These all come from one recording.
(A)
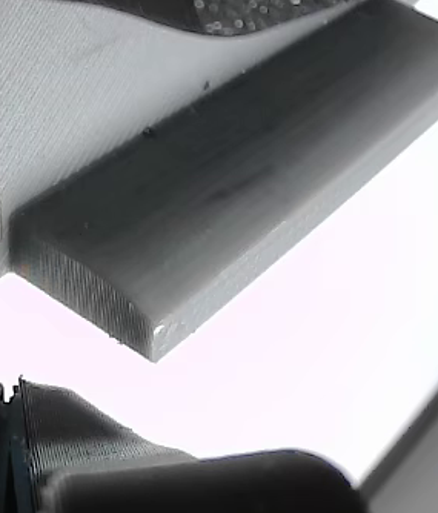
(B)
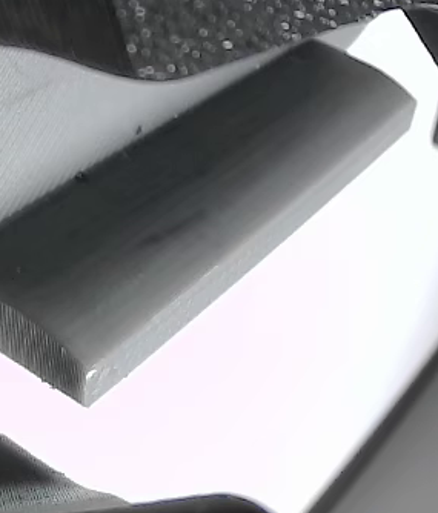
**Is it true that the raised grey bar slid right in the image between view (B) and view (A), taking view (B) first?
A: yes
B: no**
A: yes

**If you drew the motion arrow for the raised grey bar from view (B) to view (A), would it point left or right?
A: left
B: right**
B: right

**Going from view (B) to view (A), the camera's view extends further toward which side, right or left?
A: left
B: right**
A: left

